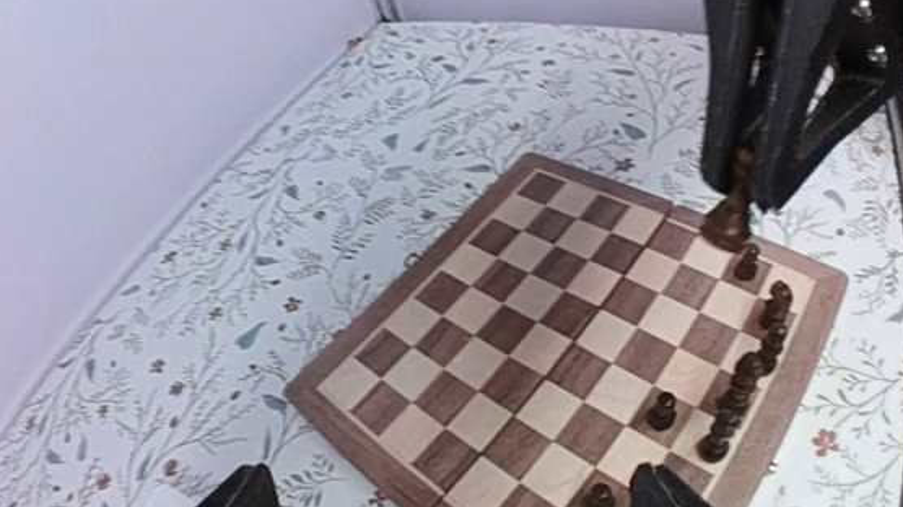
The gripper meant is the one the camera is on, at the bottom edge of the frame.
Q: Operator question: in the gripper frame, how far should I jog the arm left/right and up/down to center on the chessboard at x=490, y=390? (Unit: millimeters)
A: right by 23 mm, then down by 150 mm
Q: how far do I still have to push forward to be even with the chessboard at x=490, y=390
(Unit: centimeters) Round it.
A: 19 cm
